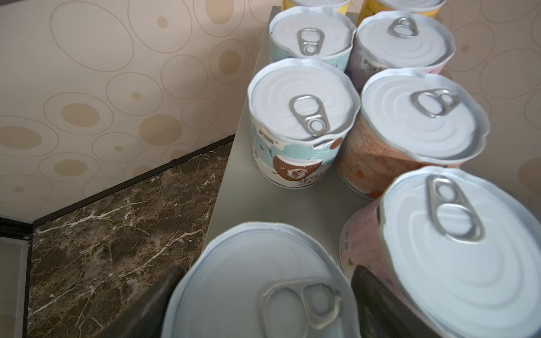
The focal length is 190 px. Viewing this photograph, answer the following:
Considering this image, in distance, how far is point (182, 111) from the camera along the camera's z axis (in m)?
0.506

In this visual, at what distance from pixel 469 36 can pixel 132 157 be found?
37.00 inches

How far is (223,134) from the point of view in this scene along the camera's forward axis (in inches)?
25.27

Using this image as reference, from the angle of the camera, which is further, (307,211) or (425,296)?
(307,211)

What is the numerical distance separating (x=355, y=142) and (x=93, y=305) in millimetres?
611

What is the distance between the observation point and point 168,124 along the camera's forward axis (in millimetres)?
512

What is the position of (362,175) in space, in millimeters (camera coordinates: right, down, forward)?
(72, 5, 144)

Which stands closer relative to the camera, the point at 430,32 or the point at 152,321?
the point at 152,321

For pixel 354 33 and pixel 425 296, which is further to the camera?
pixel 354 33

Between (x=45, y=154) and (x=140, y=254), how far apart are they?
29.2 cm

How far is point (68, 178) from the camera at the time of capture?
1.585ft

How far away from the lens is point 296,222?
0.150 metres

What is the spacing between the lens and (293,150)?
11.7cm

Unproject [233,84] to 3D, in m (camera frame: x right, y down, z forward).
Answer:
(-0.095, -0.219, 0.522)

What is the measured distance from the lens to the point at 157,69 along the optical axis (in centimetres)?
40.2

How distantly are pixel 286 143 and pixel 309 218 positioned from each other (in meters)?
0.068

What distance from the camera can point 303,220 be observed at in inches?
5.95

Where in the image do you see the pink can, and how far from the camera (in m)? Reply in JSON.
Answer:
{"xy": [457, 248], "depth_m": 0.085}
